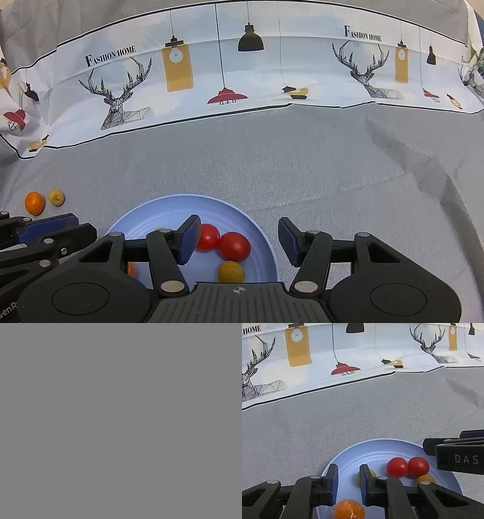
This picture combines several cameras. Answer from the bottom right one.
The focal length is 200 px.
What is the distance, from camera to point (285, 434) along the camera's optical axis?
1.037 ft

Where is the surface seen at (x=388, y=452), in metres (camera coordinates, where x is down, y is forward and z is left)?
(0.049, 0.302, -0.041)

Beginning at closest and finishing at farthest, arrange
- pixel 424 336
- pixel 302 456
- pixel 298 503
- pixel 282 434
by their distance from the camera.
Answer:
1. pixel 298 503
2. pixel 302 456
3. pixel 282 434
4. pixel 424 336

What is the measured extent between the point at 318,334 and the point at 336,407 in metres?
0.238

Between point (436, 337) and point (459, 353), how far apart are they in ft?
0.480

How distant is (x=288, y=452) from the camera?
0.956 ft

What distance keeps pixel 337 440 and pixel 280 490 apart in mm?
234

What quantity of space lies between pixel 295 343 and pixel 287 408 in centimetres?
20.7

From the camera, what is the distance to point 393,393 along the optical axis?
1.449 ft

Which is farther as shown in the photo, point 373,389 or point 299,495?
point 373,389

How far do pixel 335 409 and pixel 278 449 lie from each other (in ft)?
0.451

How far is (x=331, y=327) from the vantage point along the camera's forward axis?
0.489 meters

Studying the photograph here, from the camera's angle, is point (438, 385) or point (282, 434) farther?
point (438, 385)

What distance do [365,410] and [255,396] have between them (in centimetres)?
24.1

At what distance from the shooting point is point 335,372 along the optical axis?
48.0 centimetres

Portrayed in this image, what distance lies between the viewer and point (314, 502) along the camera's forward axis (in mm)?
98

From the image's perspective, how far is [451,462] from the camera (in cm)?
14.4

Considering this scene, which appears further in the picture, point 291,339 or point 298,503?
point 291,339

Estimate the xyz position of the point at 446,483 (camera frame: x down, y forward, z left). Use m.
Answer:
(0.094, 0.266, -0.126)

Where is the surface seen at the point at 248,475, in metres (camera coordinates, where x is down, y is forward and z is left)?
(0.082, 0.246, 0.168)

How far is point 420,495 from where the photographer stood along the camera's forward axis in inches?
3.62

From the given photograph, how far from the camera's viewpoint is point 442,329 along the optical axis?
26.37 inches

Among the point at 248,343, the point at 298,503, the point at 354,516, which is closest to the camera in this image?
the point at 298,503
